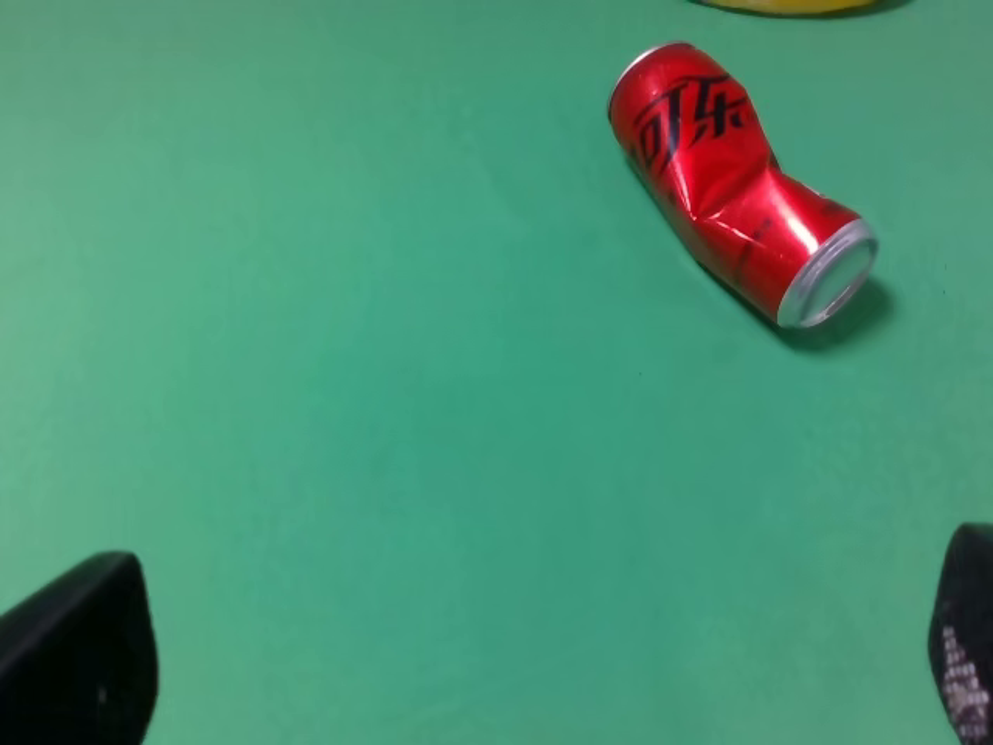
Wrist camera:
[request] Robot self-check: advance 0.4 m in gripper direction; still short of the red soda can seen at (x=795, y=252)? Write 1 for yes and 0 for no.
[reply] 0
[request] The red soda can seen at (x=795, y=252) left of the gripper? Write 1 for yes and 0 for no.
[reply] 0
